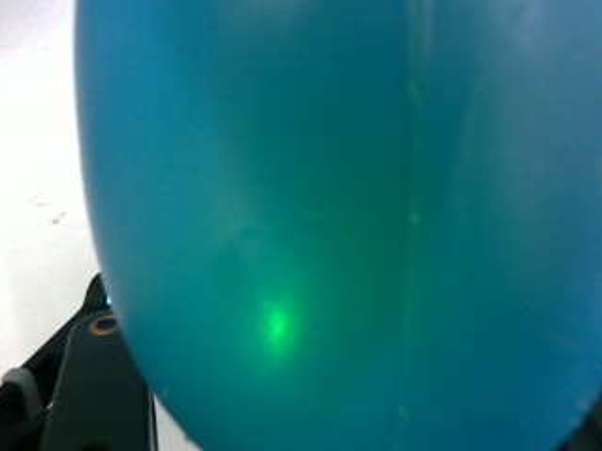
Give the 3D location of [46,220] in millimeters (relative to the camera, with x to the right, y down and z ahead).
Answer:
(-132, -2, 201)

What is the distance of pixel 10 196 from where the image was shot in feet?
0.68

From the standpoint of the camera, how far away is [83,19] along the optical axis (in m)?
0.26

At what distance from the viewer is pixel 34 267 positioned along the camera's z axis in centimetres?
19.0

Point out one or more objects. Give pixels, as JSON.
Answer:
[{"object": "bottle", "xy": [362, 217]}]

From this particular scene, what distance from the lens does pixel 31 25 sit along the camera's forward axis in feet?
0.87

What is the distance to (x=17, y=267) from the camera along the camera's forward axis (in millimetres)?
189

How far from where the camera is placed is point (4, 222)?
200mm

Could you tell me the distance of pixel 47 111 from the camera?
232 millimetres

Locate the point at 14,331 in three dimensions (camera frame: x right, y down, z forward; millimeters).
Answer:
(-131, 49, 176)

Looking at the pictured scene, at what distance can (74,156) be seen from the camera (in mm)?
219

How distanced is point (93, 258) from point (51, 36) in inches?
6.73
